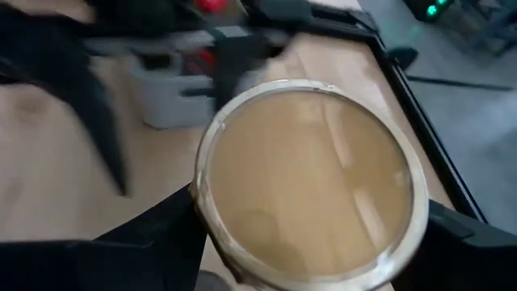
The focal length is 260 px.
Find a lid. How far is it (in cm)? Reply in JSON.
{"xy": [311, 182], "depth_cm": 6.8}
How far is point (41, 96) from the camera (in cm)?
27.0
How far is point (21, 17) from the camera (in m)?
0.12
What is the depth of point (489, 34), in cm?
287.5
